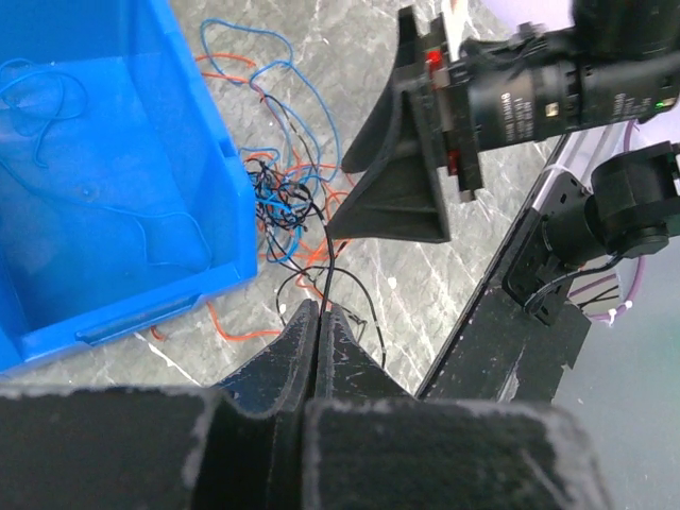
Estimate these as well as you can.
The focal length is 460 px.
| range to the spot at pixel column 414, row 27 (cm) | 28.8 |
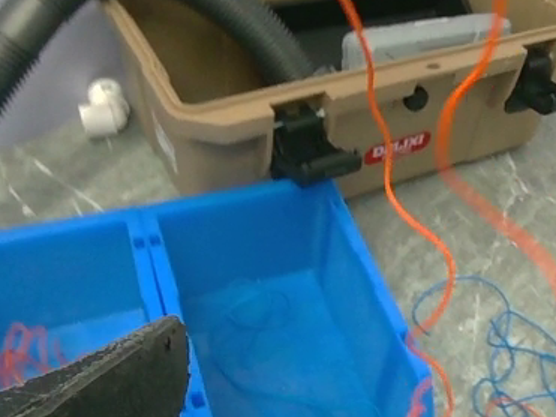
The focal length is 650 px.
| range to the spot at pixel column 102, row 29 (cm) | 72.7 |
